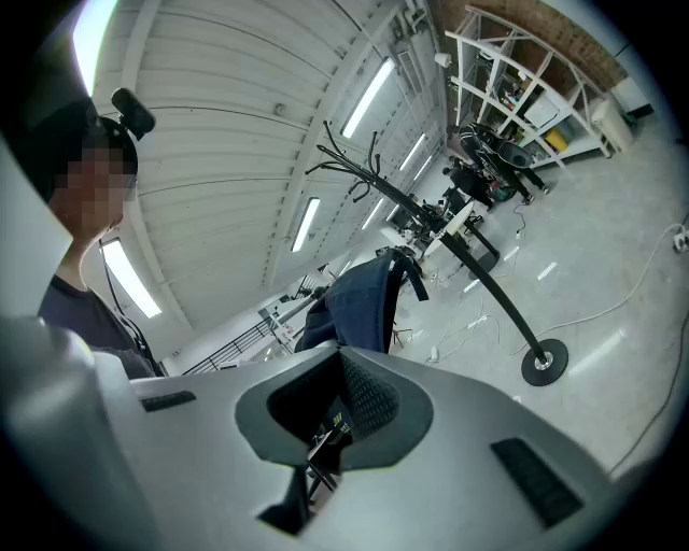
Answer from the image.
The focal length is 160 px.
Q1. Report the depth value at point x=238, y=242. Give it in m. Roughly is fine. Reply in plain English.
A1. About 2.2 m.

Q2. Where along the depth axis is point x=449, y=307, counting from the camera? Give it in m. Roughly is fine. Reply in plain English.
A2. Roughly 2.0 m from the viewpoint.

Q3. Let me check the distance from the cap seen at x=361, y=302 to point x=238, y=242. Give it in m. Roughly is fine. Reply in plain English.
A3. ~2.7 m

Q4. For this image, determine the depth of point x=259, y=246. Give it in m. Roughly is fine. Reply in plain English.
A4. 2.7 m.

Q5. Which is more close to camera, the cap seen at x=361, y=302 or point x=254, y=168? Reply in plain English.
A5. That's the cap seen at x=361, y=302.

